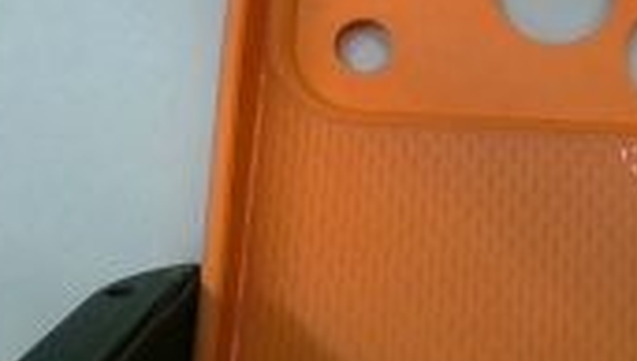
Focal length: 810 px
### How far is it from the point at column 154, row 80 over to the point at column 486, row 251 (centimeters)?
Going straight from the point at column 154, row 80 to the point at column 486, row 251 covers 5.2 centimeters.

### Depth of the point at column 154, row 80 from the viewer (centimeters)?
Measured from the camera, the point at column 154, row 80 is 11.4 centimeters away.

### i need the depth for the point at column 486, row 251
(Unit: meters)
Along the camera's viewing axis, the point at column 486, row 251 is 0.088 meters out.

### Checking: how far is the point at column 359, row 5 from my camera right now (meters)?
The depth of the point at column 359, row 5 is 0.099 meters.

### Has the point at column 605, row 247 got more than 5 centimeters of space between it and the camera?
Yes.

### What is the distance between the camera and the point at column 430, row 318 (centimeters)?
The point at column 430, row 318 sits 8.6 centimeters from the camera.

